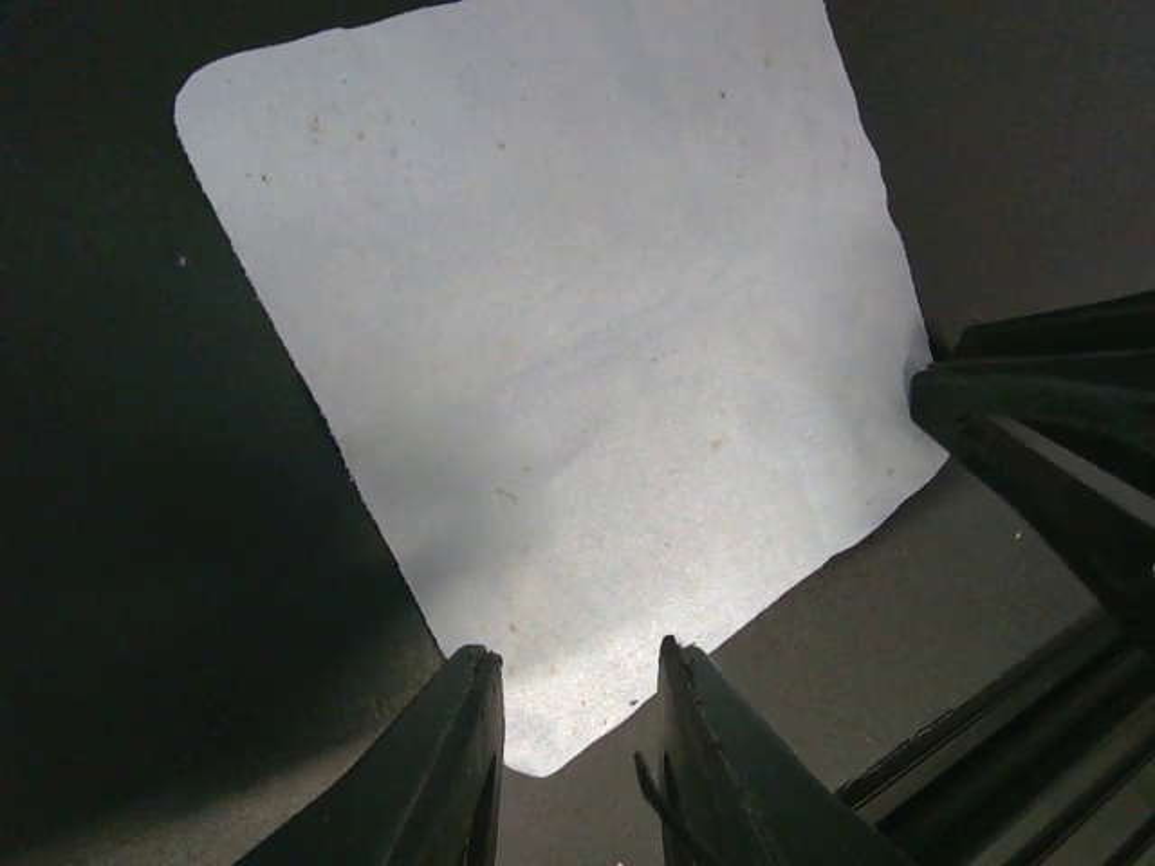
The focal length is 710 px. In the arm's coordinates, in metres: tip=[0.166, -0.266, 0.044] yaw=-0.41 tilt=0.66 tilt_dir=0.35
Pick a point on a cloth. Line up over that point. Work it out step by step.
Cloth: at (578, 361)
Where the gripper would land: (483, 617)
Offset right in the image ≈ 0.019 m
Offset up in the image ≈ 0.047 m
Image right, in the arm's axes = (cos(yaw), sin(yaw)) = (cos(-0.41), sin(-0.41)) = (0.917, -0.399)
Image up, in the arm's axes = (-sin(yaw), cos(yaw)) = (0.399, 0.917)
Move = offset right * image right + offset up * image up = 0.019 * (0.917, -0.399) + 0.047 * (0.399, 0.917) = (0.036, 0.036) m
New position = tip + move = (0.166, -0.266) + (0.036, 0.036) = (0.202, -0.230) m
Distance to move = sqrt(0.036^2 + 0.036^2) = 0.051 m
Lined up before moving (within 0.02 m)? 0.051 >= 0.02, so no
